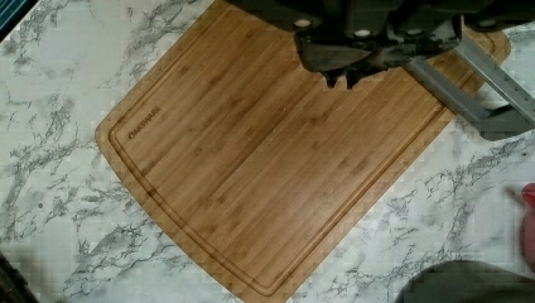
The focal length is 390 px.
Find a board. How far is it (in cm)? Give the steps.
Position in the image: (252, 164)
Edge pixels: (171, 48), (357, 218)
Size in the image = √((357 - 171)² + (218 - 48)²) = 252 px
True size ≈ 29.7 cm
Depth = focal length × true size / size in the image = 390 × 29.7 / 252 = 46.0 cm
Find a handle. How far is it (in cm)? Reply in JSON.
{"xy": [471, 81], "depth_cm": 41.8}
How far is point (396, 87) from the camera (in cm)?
42.9
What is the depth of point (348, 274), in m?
0.425
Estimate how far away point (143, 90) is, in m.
0.475
